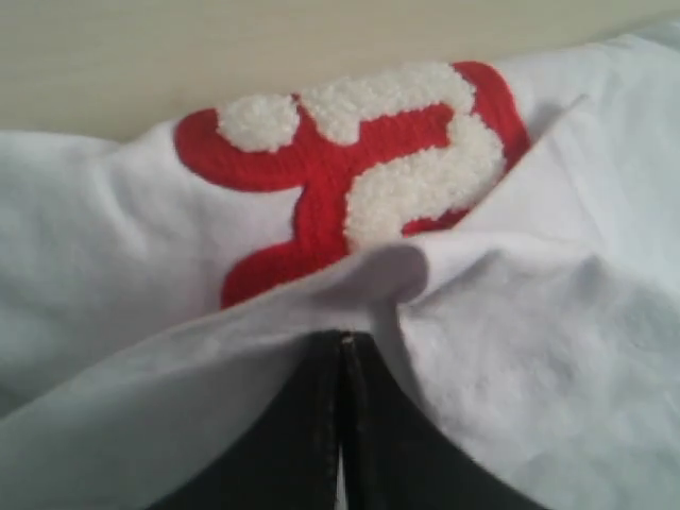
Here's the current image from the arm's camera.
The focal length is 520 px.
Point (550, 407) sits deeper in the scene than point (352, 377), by 5.0 centimeters.
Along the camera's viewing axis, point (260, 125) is 12.4 centimeters out.
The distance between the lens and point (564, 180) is 15.0 centimeters.
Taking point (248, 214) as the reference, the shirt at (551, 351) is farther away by 2.7 centimeters.
